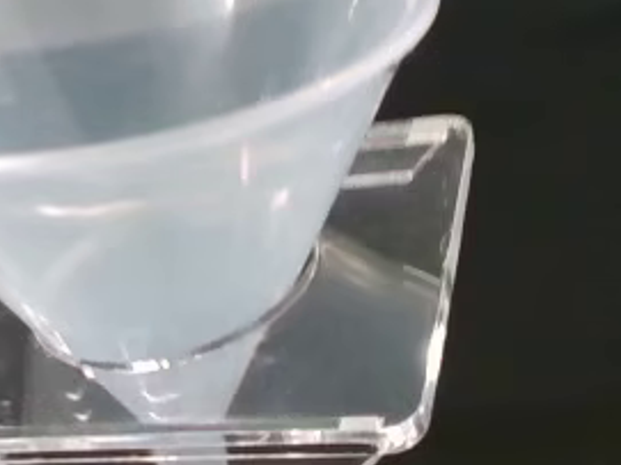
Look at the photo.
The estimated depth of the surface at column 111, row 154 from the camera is 6.3 inches.
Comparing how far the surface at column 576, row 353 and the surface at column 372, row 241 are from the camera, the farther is the surface at column 576, row 353.
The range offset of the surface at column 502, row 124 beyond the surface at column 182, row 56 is 14.7 inches.
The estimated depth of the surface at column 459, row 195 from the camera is 8.6 inches.
